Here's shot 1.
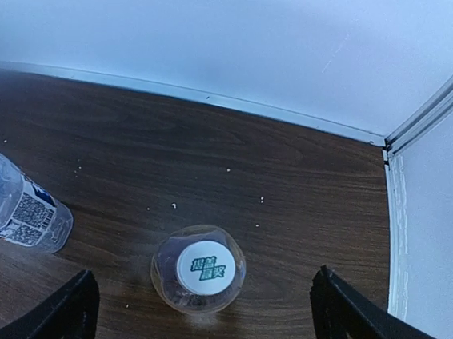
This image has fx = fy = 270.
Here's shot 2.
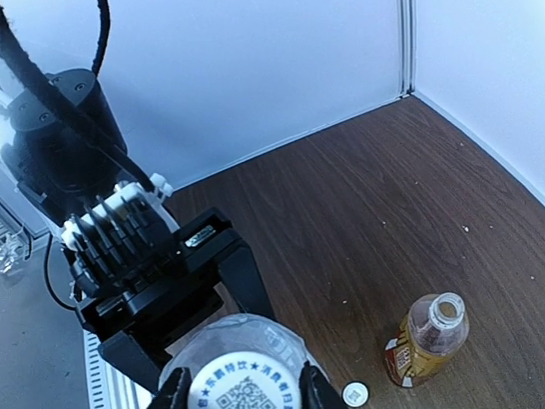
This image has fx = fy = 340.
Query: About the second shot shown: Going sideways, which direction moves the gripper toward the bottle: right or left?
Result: Right.
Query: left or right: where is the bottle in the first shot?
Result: Left.
